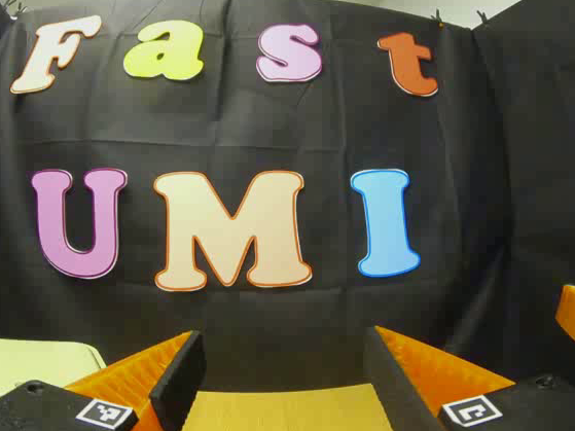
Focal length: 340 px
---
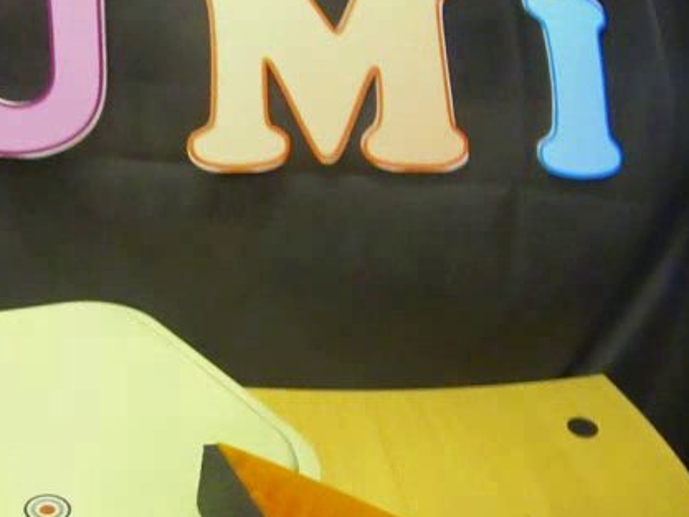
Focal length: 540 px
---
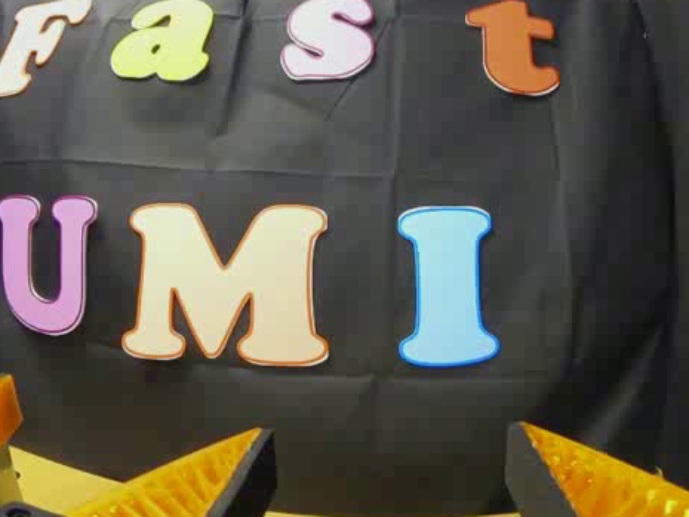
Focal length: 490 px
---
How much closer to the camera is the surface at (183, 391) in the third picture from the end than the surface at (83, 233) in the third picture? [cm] 75.8 centimeters
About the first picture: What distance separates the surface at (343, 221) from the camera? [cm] 72.7 centimeters
